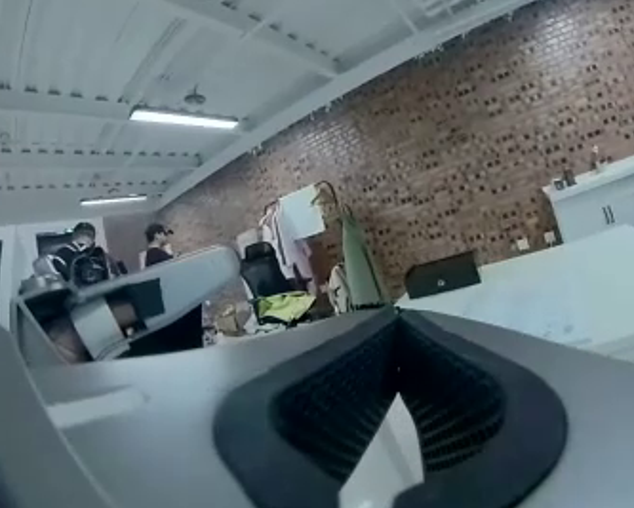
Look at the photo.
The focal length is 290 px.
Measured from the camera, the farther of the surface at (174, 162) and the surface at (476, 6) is the surface at (174, 162).
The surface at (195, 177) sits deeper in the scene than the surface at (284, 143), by 1.44 meters.
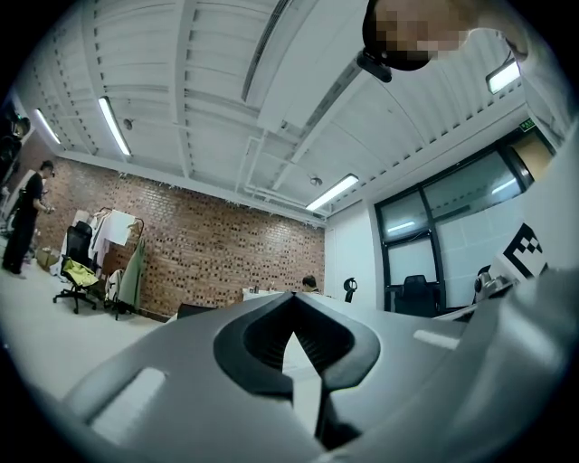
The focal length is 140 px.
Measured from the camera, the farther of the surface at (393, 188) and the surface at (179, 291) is the surface at (393, 188).
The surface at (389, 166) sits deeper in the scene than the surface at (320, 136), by 0.27 meters.
